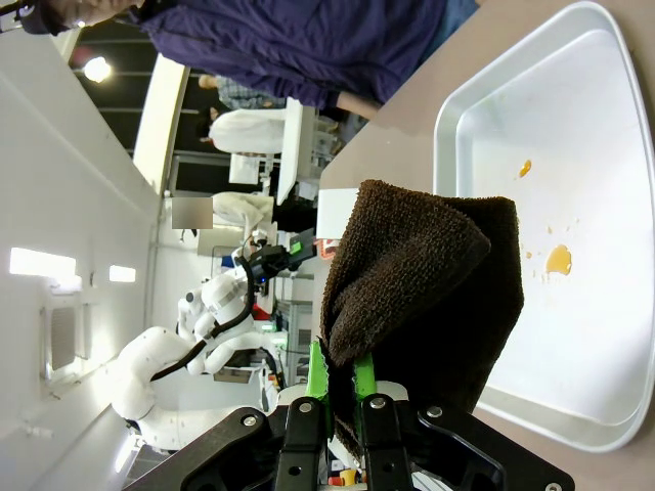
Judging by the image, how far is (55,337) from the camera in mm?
2366

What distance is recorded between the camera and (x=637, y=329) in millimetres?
197

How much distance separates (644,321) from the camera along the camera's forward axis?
0.192 metres

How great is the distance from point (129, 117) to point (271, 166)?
290.0 centimetres

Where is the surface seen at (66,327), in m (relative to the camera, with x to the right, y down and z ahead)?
(-2.202, 0.636, 2.568)

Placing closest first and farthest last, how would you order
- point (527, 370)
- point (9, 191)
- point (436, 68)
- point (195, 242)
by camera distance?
point (527, 370) → point (436, 68) → point (9, 191) → point (195, 242)

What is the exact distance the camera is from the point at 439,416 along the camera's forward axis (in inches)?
3.66

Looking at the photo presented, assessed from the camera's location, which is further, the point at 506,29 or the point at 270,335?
the point at 270,335

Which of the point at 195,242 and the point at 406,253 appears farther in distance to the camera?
the point at 195,242

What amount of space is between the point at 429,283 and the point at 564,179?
25.3cm

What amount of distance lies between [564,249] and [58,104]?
3052mm

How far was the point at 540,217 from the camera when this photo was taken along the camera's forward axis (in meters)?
0.310

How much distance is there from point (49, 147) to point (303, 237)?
7.741 feet

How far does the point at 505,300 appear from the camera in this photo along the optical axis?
13.9 centimetres

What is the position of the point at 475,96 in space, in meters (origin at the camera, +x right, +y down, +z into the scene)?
(0.178, -0.188, 0.401)

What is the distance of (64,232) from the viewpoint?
255.8 centimetres

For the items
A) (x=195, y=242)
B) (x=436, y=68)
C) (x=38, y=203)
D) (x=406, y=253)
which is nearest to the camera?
(x=406, y=253)

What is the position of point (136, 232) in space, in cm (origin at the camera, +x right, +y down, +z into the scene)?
(-265.4, -27.2, 474.7)

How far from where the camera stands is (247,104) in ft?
12.360

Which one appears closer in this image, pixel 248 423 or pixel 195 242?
pixel 248 423

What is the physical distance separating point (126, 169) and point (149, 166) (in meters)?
1.821

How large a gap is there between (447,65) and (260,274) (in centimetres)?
76.4

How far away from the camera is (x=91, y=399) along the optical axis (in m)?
3.006
